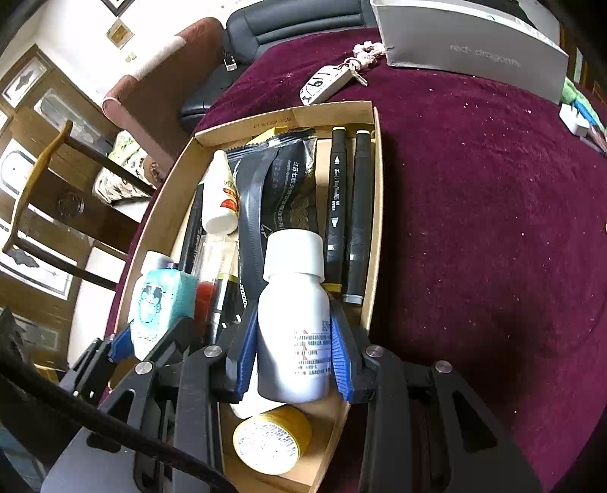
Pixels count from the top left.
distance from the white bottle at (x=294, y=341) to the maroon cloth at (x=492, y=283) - 132 millimetres
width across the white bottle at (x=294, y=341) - 32 millimetres
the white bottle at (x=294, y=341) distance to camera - 92 millimetres
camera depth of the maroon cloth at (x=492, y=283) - 110 millimetres
